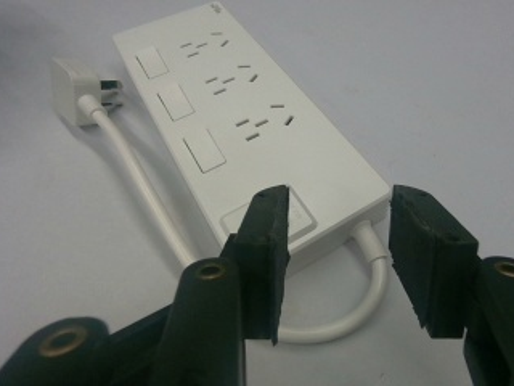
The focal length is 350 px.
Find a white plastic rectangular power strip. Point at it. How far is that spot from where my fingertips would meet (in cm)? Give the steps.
Where the fingertips would meet: pixel (337, 213), depth ≈ 11.2 cm
White plastic rectangular power strip: pixel (251, 139), depth ≈ 19.1 cm
Ahead = object depth − fingertip depth = 19.1 − 11.2 = 7.9 cm
Right of the fingertips ≈ -4.1 cm
Down from the fingertips ≈ -3.6 cm
Distance = √(ahead² + right² + down²) = √(7.9² + (-4.1)² + (-3.6)²) = 9.6 cm
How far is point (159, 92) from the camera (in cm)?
21.3
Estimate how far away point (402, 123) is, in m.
0.229
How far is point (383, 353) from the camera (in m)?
0.155
